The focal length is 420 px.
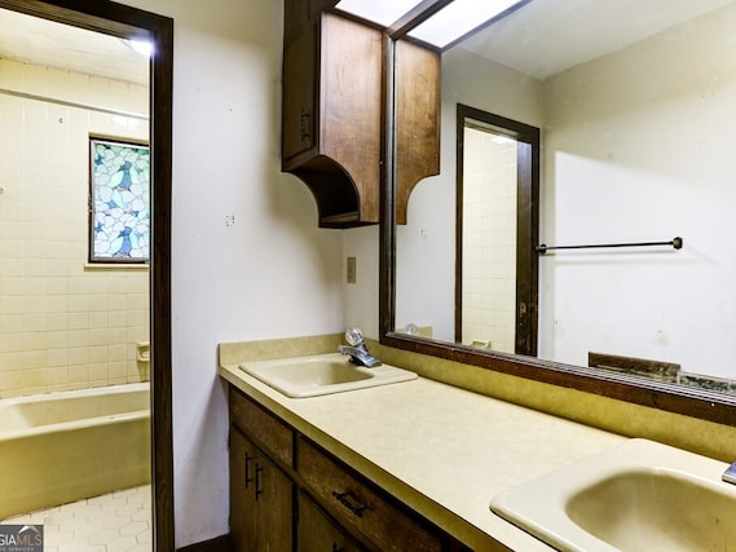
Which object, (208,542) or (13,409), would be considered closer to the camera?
(208,542)

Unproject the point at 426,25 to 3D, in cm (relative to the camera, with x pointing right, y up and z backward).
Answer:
(22, 94, -159)

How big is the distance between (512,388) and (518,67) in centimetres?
115

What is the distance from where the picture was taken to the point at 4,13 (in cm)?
215

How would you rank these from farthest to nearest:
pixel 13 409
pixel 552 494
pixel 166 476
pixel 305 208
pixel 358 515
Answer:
pixel 13 409, pixel 305 208, pixel 166 476, pixel 358 515, pixel 552 494

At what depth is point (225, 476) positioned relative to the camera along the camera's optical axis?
1715 mm

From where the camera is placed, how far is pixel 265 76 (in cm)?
179

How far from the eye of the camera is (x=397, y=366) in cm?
164

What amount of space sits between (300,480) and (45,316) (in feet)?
8.36

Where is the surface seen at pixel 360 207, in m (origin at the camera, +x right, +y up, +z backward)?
(-0.03, 0.27, -1.65)

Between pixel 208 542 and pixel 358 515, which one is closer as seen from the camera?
pixel 358 515

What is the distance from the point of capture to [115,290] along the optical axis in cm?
298

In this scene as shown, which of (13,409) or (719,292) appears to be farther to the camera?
(13,409)

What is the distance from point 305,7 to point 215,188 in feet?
2.57

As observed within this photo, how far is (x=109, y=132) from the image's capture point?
2926 millimetres

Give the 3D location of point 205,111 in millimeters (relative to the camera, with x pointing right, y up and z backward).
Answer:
(-632, 639, -1665)

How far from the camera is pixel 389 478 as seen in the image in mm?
754

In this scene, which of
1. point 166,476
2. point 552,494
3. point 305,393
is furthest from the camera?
point 166,476

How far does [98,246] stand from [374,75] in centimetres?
233

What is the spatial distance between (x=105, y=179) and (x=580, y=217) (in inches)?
118

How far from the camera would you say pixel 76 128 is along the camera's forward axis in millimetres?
2847

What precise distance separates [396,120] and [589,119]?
2.26 feet

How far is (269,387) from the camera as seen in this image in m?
1.36
